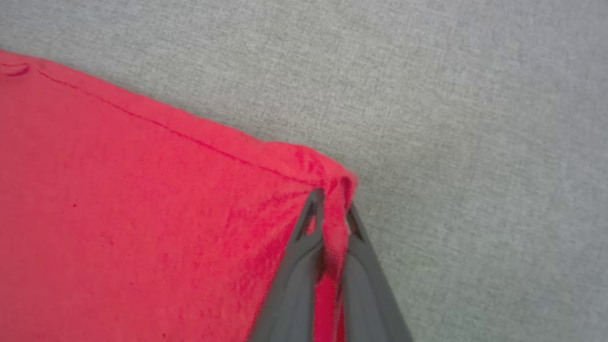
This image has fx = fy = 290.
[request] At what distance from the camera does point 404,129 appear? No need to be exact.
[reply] 14 cm
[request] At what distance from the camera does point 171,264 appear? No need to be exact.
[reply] 14 cm
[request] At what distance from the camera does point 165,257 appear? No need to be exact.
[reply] 14 cm
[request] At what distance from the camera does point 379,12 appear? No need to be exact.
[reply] 16 cm
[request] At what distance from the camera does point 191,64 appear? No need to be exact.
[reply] 15 cm
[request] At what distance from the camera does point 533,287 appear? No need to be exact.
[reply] 13 cm
